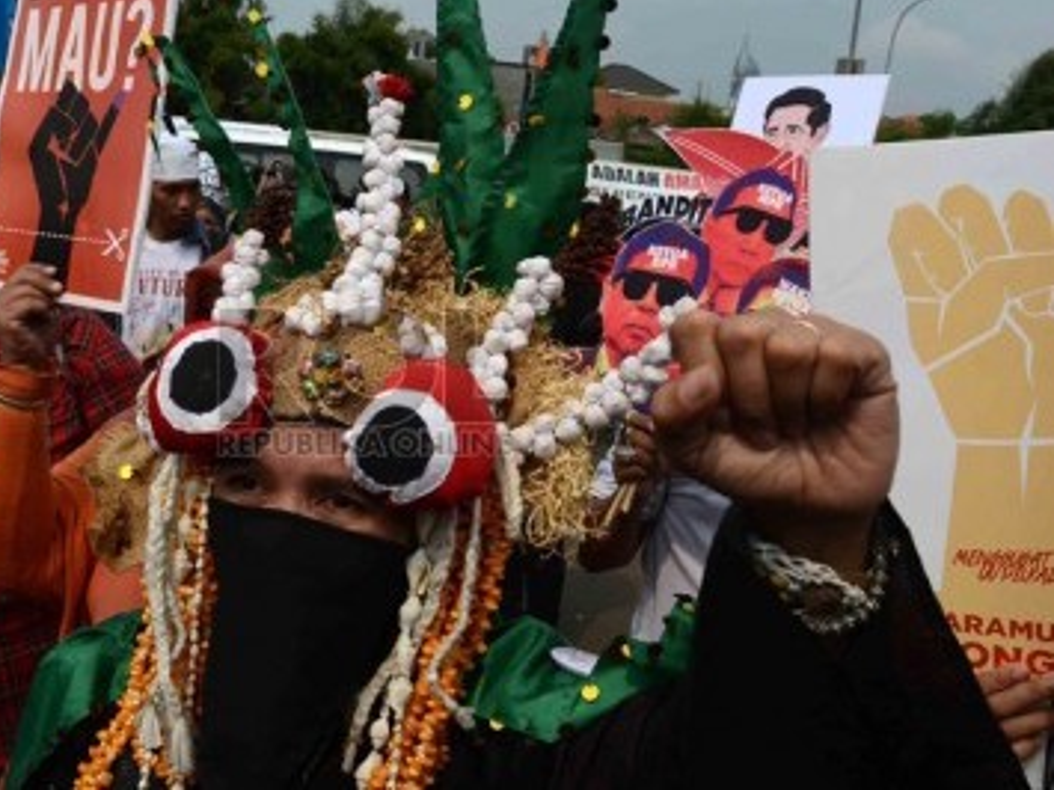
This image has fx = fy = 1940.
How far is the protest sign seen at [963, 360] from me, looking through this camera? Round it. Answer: The range from the camera to the protest sign seen at [963, 360] is 5 ft.
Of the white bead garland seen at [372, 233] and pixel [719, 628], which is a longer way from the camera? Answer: Measured from the camera, the farther of the white bead garland seen at [372, 233] and pixel [719, 628] is the white bead garland seen at [372, 233].
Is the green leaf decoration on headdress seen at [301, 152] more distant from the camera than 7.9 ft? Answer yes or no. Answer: No
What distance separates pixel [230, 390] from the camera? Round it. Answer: The estimated depth of pixel [230, 390] from the camera is 5 ft.
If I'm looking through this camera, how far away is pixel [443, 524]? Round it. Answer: The distance from the camera to pixel [443, 524] is 5 ft.
